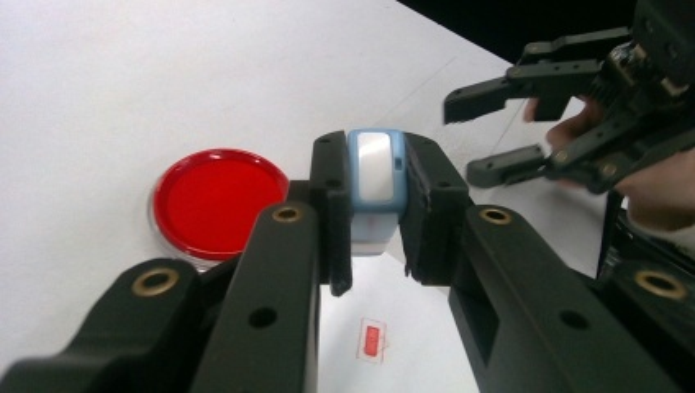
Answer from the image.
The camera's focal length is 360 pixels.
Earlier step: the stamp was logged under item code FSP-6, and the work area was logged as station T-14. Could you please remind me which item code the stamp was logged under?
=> The stamp was logged under item code FSP-6.
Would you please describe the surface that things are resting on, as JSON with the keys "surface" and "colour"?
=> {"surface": "flat tabletop", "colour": "white"}
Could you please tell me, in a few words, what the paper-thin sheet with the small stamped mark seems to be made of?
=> It seems to be paper.
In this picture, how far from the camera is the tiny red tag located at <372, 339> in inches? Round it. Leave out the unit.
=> 7
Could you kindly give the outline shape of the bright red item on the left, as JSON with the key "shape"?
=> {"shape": "round"}
